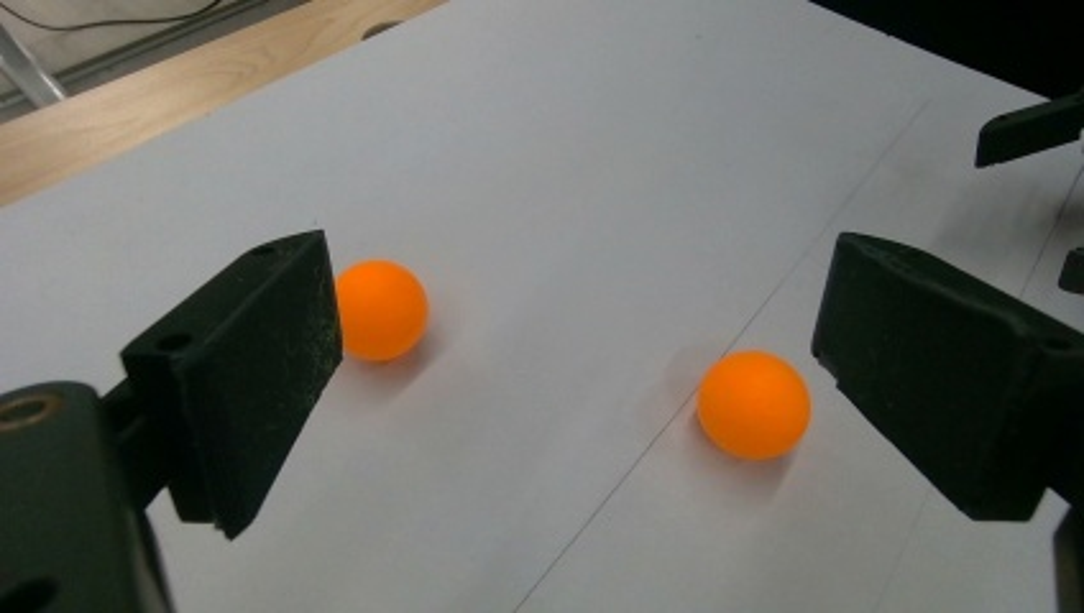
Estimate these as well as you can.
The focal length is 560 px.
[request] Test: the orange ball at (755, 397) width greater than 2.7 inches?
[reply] Nope
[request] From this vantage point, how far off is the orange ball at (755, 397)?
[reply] Approximately 7.6 inches.
